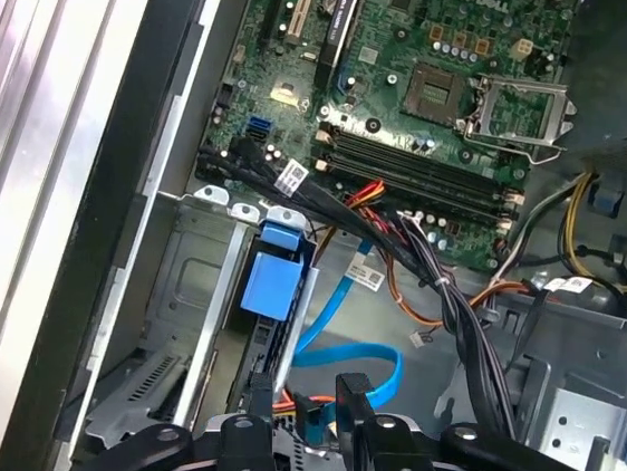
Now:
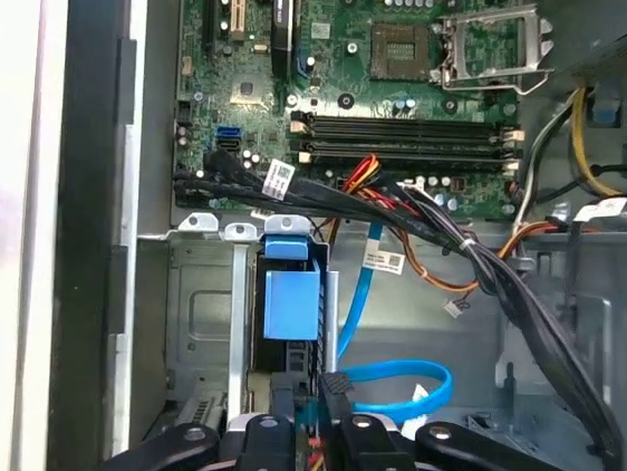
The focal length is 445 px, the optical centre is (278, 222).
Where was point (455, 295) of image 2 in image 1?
[422, 327]
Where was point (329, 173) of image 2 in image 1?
[339, 186]
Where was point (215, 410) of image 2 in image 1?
[178, 367]
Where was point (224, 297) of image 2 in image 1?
[214, 270]
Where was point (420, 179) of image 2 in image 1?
[419, 213]
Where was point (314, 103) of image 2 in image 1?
[343, 119]
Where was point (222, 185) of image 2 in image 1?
[241, 169]
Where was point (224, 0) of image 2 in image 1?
[289, 4]
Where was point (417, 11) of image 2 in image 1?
[460, 62]
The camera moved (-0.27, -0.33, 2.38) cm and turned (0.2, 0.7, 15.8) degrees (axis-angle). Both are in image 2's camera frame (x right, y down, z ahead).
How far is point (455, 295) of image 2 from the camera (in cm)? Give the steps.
Same point in image 1: (422, 327)
Lens distortion: small
Corrected for the turn = (422, 327) rotated by (-0.2, -0.7, -15.8) degrees = (439, 286)
Parallax in x = 439 − 455 = -16 px
Pixels from centre = 439 − 278 = 161 px
Depth = (focal length × move right − pixels from centre × move ahead) / parallax = (445 × (-0.27) − 161 × 2.38) / (-16) = (-120.15 − 383.18) / (-16) = -503.33 / (-16) = 31.5 cm
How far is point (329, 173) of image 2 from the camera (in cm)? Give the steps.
Same point in image 1: (339, 186)
Lens distortion: small
Corrected for the turn = (339, 186) rotated by (-0.2, -0.7, -15.8) degrees = (322, 173)
Parallax in x = 322 − 329 = -7 px, too small to triangulate
Estimated depth ≈ 30.5 cm
